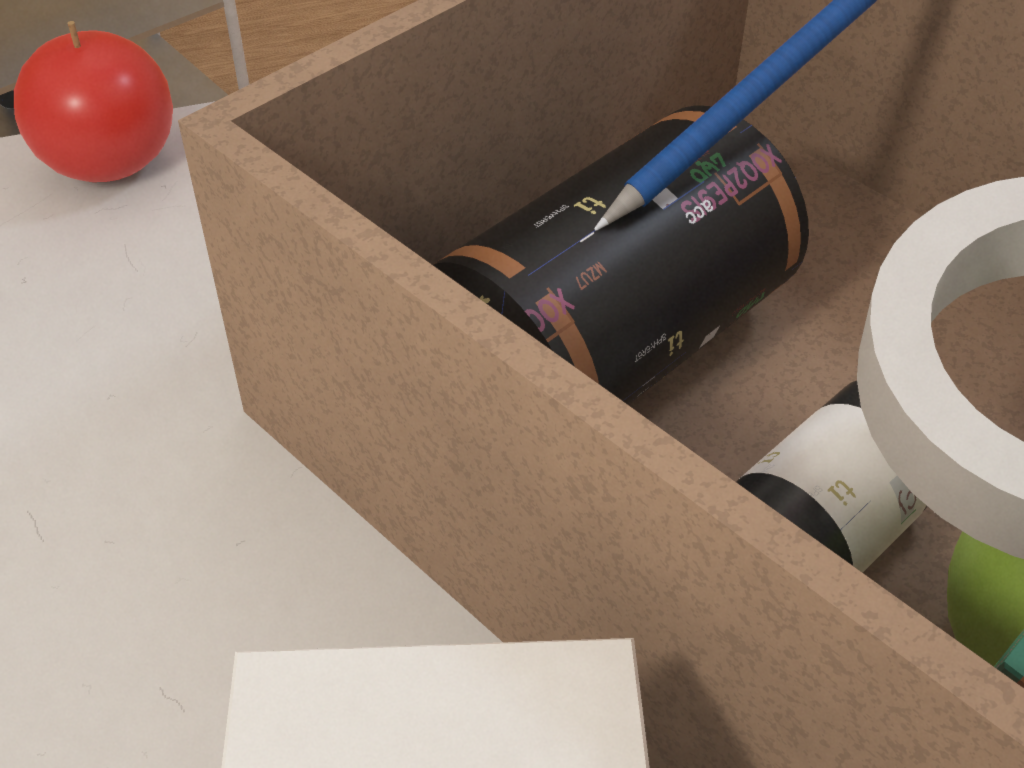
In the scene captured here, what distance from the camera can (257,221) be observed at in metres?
0.350

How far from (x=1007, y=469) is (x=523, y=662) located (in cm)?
11.8

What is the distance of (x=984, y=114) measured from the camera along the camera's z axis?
462 millimetres

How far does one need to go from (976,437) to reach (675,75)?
249 millimetres

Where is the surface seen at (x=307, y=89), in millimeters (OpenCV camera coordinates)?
(-58, -84, 367)

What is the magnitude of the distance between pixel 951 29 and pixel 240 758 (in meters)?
0.346

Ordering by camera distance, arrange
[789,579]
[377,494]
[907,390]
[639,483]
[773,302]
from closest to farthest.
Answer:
1. [789,579]
2. [639,483]
3. [907,390]
4. [377,494]
5. [773,302]

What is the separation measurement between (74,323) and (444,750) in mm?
268

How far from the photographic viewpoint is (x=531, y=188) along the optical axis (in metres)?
0.475

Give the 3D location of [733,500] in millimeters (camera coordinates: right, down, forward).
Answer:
(45, 24, 265)

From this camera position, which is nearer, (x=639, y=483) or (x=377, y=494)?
(x=639, y=483)

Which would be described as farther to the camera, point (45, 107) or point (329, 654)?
point (45, 107)

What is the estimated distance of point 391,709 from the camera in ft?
0.894

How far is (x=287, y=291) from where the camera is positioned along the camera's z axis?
0.360 meters

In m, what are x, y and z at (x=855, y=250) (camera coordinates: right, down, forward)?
(0.131, -0.051, 0.493)

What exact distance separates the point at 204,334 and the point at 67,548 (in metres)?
0.098

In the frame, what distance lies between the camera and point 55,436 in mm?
433

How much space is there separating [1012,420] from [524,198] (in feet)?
0.612

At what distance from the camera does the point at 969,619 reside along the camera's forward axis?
13.16 inches

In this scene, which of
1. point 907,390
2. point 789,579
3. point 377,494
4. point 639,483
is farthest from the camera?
point 377,494

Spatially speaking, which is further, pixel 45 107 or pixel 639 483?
pixel 45 107

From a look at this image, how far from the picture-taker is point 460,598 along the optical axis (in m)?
0.386

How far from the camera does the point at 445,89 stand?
41.0cm
